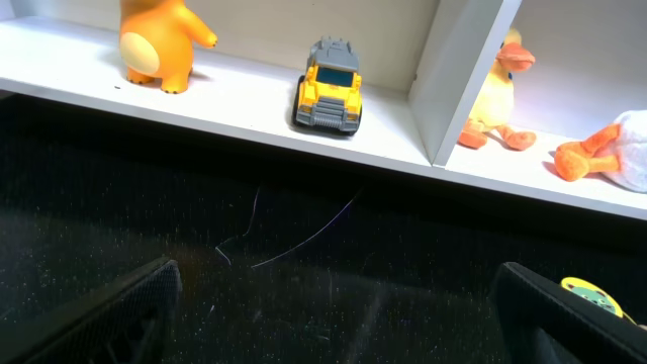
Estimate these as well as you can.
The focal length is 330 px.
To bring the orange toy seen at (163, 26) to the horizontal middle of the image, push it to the right.
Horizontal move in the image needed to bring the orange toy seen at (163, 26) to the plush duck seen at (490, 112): right.
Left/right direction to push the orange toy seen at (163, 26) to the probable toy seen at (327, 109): right.
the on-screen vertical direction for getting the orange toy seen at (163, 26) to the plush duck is down
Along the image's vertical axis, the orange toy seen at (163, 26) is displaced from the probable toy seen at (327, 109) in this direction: up.
